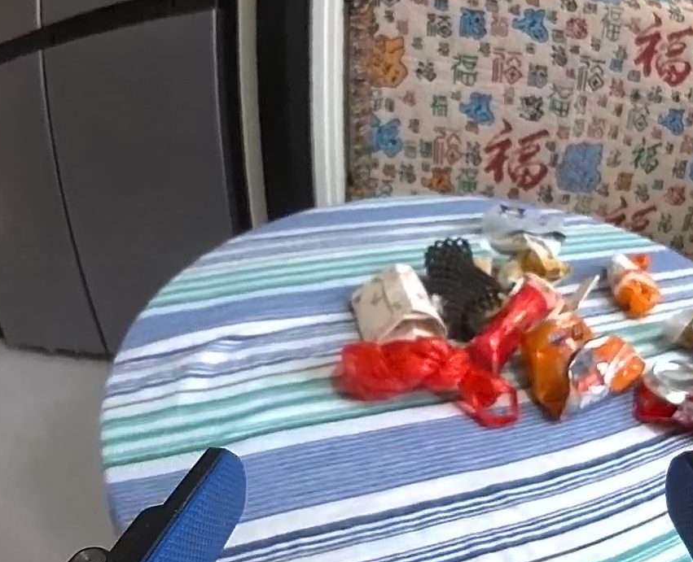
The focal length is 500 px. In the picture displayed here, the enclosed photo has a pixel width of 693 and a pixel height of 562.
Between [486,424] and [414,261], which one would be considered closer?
[486,424]

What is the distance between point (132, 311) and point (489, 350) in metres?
0.784

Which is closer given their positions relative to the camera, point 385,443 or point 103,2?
point 385,443

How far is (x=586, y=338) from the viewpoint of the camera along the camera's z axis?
0.326m

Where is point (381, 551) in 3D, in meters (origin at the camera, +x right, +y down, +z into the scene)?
(0.013, 0.141, 0.237)

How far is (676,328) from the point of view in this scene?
36.6cm

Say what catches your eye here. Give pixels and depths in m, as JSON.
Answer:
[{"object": "paper cup", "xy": [392, 306], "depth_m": 0.404}, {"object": "small orange packet", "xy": [633, 285], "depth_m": 0.407}, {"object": "red plastic bag", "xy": [409, 371], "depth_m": 0.330}, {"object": "orange wrapper", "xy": [576, 371], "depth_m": 0.296}, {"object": "grey fridge", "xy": [91, 58], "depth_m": 0.708}, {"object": "round striped table", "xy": [458, 554], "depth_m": 0.231}]

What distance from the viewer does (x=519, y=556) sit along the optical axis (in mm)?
226

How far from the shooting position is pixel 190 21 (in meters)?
0.679

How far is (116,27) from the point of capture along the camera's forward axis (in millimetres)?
690

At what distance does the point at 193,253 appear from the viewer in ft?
2.833

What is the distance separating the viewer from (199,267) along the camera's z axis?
1.779ft

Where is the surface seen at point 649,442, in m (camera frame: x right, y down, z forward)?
(0.205, 0.113, 0.287)

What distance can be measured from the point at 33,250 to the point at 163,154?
376mm

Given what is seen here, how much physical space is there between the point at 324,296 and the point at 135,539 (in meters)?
0.404

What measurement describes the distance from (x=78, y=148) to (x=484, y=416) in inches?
31.74

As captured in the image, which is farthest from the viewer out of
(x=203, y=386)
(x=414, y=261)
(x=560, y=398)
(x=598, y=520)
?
(x=414, y=261)

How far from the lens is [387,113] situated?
2.623 feet
